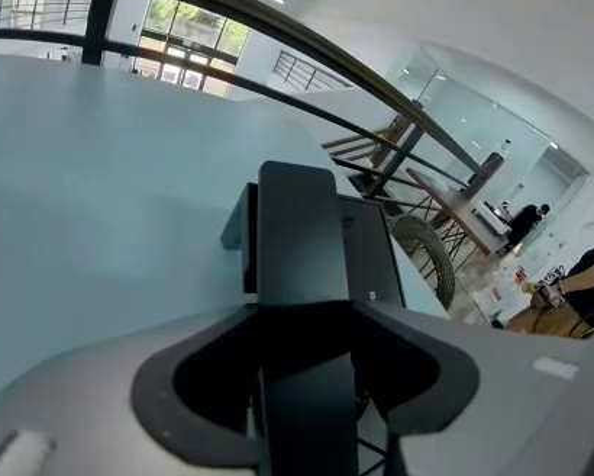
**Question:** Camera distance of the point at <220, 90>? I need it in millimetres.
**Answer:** 6038 mm

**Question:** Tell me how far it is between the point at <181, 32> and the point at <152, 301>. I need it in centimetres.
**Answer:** 788 cm

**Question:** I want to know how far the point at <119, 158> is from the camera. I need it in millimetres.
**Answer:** 214 mm

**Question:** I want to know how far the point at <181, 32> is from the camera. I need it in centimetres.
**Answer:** 423 cm

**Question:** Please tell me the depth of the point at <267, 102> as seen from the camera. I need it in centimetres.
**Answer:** 191 cm

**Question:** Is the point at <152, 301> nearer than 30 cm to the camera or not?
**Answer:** yes

